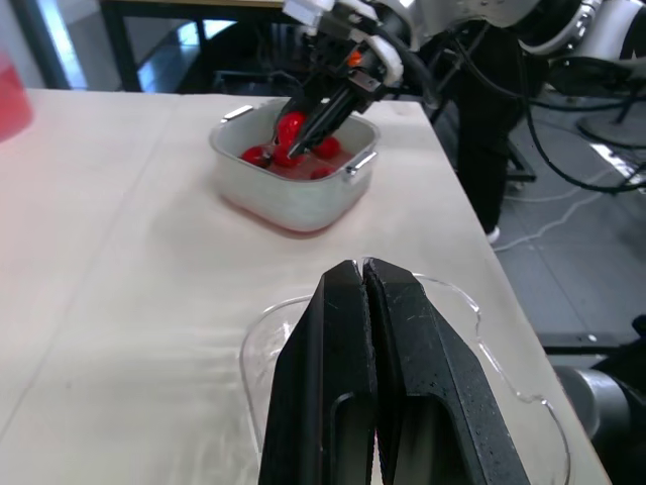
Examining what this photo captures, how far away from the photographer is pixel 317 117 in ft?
1.047

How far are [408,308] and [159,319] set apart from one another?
0.294 meters

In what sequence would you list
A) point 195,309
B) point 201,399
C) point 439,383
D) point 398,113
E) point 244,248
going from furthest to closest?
1. point 398,113
2. point 244,248
3. point 195,309
4. point 201,399
5. point 439,383

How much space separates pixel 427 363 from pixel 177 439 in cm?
24.3

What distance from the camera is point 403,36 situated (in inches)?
11.65

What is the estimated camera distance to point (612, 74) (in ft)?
0.976

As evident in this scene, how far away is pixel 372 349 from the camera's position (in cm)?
6.4

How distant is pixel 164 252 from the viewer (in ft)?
1.243

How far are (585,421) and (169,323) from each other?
40.6 cm

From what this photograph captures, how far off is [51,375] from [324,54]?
304 millimetres

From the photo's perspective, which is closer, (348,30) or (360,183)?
(348,30)

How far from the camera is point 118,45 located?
1164mm

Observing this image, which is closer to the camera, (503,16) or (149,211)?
(503,16)

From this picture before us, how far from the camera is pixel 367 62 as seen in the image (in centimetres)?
28.5

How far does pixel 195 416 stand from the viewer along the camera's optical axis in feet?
0.864

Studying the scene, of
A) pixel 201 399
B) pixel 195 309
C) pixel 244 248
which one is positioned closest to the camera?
pixel 201 399

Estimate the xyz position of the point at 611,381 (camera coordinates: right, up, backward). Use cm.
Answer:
(30.0, -14.1, -41.5)

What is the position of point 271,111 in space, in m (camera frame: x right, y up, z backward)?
(-0.065, 0.162, -0.479)

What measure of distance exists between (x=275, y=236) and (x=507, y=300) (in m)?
0.227

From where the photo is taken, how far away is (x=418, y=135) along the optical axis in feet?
1.935

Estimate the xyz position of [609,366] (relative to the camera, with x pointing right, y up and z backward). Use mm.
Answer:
(326, -137, -453)

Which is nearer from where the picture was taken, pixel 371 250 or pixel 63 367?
pixel 63 367

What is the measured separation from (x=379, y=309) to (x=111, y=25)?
1.385m
